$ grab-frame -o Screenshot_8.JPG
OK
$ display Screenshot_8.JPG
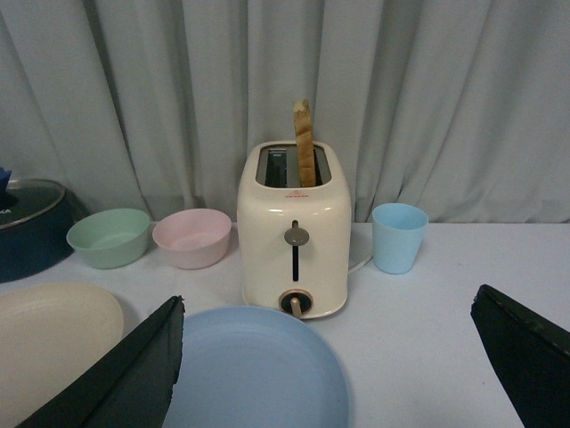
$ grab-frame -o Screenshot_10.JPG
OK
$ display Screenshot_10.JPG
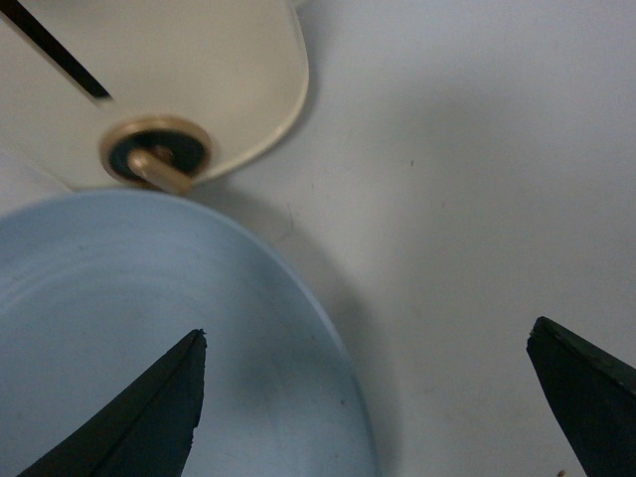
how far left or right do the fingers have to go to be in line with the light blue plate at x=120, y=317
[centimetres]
Left: 9.4 cm
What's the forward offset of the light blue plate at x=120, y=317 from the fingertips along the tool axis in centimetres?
5.6 cm
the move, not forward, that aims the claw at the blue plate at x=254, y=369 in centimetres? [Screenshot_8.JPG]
Left: 4.1 cm, down: 25.3 cm
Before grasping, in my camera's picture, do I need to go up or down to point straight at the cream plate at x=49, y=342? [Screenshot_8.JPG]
Down
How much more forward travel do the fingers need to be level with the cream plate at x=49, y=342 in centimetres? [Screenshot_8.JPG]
20.1 cm
